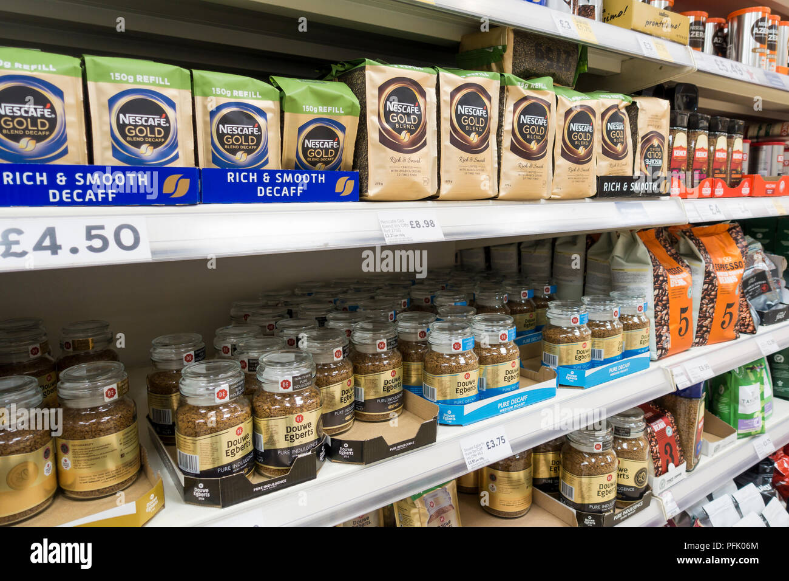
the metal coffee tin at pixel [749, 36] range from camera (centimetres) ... 125.4
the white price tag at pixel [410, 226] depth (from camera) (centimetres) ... 71.9
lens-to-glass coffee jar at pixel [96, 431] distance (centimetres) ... 61.2
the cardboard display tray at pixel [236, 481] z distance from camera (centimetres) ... 62.6
